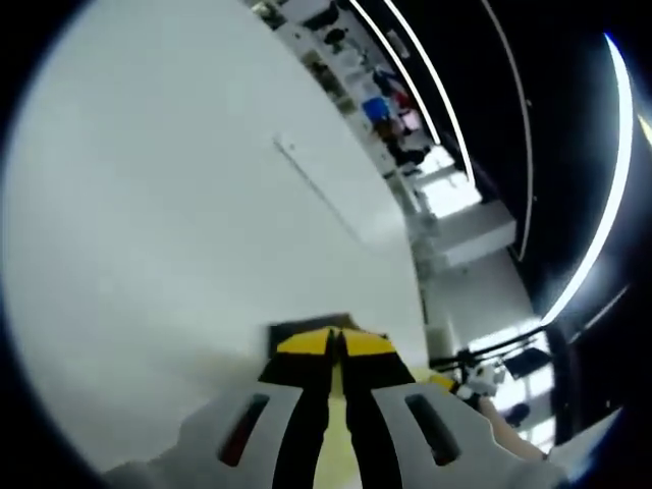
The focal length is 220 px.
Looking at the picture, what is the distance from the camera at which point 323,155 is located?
1.413ft

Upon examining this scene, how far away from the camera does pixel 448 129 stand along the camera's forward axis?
215.63 inches

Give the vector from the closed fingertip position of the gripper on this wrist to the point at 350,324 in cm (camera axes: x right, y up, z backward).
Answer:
(2.4, -6.2, -14.5)

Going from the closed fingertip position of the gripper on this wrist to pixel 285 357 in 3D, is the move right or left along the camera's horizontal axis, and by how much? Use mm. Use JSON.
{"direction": "left", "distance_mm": 18}

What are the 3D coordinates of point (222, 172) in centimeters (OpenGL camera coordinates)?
(-10.8, 6.4, -18.2)

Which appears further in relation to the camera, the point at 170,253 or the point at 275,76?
the point at 275,76

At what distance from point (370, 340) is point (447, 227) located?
4619 mm

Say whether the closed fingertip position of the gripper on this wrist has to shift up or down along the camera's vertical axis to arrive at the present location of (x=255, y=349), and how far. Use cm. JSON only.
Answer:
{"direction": "down", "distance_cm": 3.7}

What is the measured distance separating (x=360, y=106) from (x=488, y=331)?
174.09 inches

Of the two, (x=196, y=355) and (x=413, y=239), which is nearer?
(x=196, y=355)

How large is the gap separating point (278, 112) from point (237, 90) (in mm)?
97

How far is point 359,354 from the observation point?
0.268ft

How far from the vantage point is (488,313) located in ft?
11.19

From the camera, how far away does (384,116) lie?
201.2 cm

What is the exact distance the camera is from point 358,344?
0.09m

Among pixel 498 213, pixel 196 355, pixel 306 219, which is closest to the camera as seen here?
pixel 196 355

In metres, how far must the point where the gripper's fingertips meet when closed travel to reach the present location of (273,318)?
0.08

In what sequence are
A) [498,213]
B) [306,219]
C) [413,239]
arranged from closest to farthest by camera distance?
[306,219] < [413,239] < [498,213]

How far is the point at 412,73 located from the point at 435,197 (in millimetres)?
3998

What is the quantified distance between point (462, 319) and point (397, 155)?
3.54 metres

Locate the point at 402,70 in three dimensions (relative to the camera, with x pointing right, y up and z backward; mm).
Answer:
(2099, 5156, -4921)

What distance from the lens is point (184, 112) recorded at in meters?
0.15

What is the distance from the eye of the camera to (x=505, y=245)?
11.519 feet

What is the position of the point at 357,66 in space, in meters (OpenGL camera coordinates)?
(0.217, 1.659, -1.596)

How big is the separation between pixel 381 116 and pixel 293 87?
1.90 metres

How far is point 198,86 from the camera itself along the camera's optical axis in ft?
0.56
